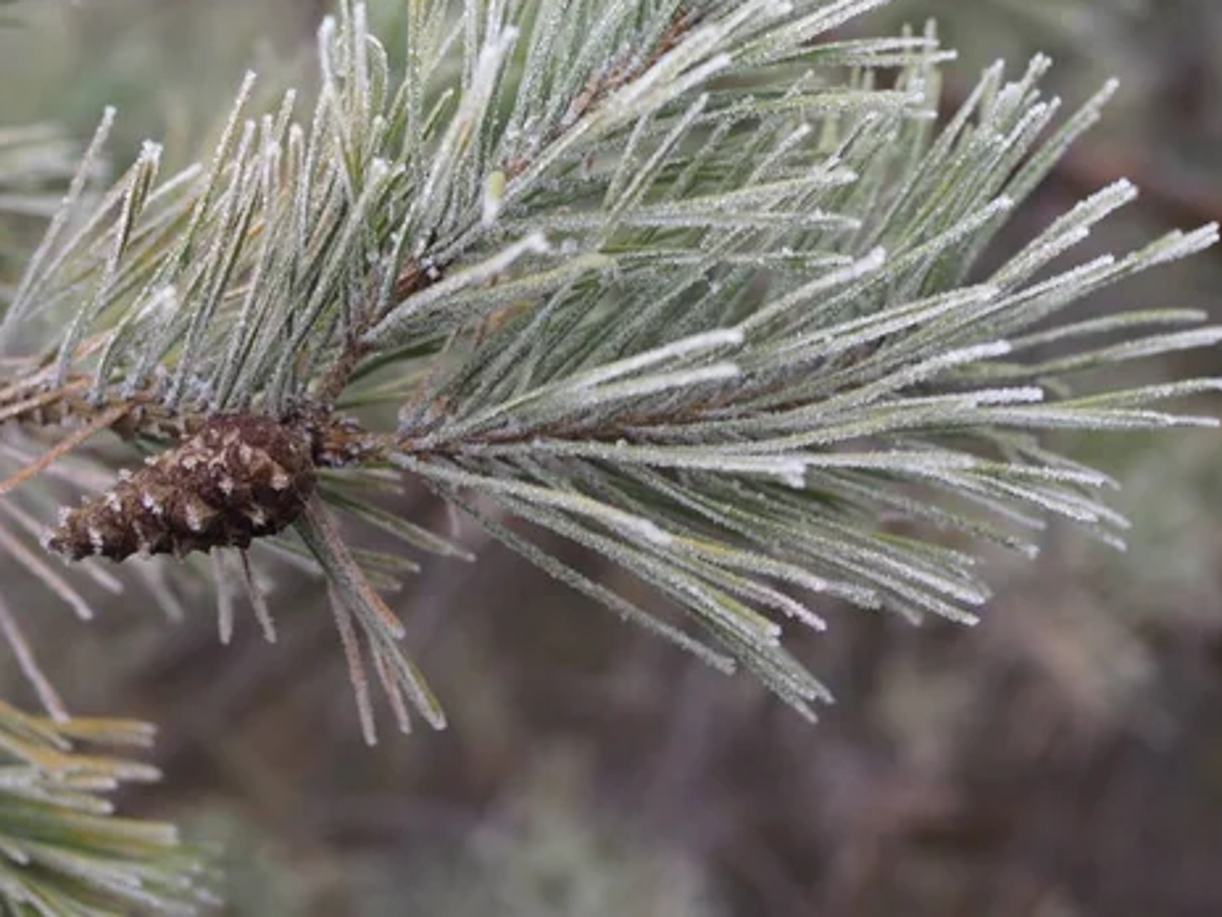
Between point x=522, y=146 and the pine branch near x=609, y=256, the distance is 2.5 cm.
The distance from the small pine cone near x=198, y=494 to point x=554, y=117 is 8.1 cm.
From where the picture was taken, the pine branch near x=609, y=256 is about 36.5 cm away.
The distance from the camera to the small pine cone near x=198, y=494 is 37.2 cm.
